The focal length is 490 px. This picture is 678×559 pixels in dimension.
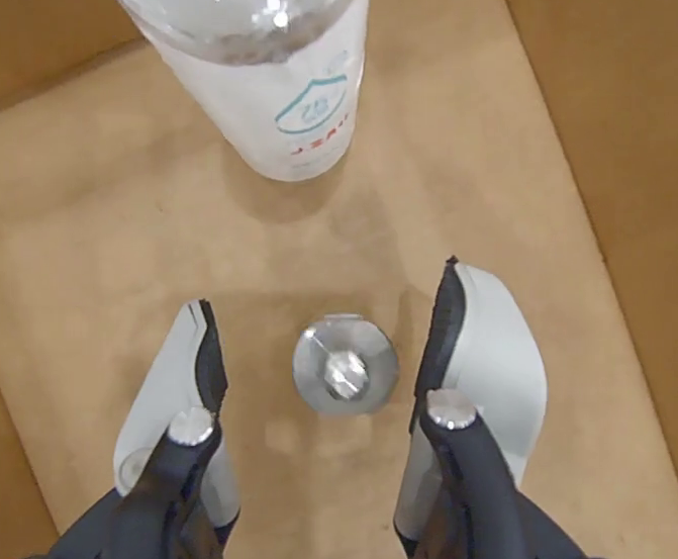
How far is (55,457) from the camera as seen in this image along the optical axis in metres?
0.158

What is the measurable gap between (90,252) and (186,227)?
0.033 metres

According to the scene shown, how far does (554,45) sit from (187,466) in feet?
0.493

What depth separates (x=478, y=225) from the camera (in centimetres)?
15.9

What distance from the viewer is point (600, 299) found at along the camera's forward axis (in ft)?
0.518

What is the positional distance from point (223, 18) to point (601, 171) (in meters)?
0.124

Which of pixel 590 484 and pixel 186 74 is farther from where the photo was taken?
pixel 590 484

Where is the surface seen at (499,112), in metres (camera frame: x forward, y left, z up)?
(0.159, -0.052, 0.054)

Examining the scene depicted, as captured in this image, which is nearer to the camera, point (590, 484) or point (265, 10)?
point (265, 10)

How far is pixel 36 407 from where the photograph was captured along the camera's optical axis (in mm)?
159

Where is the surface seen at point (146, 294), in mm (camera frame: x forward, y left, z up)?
(160, 65, -5)

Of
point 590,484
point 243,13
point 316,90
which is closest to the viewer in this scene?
point 243,13

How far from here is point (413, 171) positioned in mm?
160

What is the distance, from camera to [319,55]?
7.7 centimetres

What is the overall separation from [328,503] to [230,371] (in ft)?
0.182

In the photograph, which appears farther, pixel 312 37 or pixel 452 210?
pixel 452 210

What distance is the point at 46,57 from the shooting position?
0.493 feet

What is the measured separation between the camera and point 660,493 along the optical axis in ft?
0.514

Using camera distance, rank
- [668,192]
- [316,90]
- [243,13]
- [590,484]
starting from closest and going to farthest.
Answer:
[243,13], [316,90], [668,192], [590,484]

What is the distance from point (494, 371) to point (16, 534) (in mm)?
152

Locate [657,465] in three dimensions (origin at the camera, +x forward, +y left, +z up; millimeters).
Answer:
(157, -108, -63)

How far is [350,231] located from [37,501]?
138 mm

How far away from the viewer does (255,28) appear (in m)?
0.066
